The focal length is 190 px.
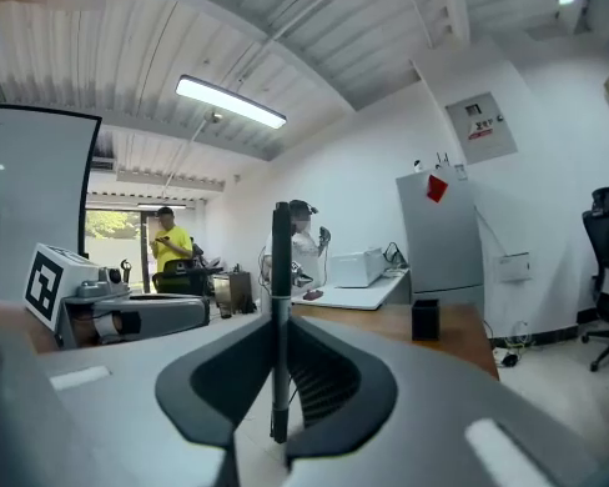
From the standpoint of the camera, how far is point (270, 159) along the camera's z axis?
122.92 inches

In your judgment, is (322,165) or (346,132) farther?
(322,165)

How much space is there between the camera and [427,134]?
160.7cm

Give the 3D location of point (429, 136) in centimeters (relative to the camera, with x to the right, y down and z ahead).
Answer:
(133.1, -105.6, 159.8)

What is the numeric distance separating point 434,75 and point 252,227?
11.546 feet

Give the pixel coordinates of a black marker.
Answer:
(280, 277)

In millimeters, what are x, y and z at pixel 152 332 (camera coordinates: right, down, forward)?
(-134, 86, 134)

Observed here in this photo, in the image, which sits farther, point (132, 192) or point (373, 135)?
point (132, 192)

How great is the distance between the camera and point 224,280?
3.418 m

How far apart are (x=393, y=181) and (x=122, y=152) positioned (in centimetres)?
399.3

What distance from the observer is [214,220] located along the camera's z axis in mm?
4638

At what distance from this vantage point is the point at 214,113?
153.1cm

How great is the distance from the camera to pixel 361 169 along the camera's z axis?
212.8 centimetres

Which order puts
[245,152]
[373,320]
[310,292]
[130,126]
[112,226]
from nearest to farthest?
[373,320] → [310,292] → [130,126] → [245,152] → [112,226]

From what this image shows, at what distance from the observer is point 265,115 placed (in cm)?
164.2

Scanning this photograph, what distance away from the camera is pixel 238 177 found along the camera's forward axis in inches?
149.49

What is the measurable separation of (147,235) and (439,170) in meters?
6.067

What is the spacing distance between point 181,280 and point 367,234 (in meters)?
2.031
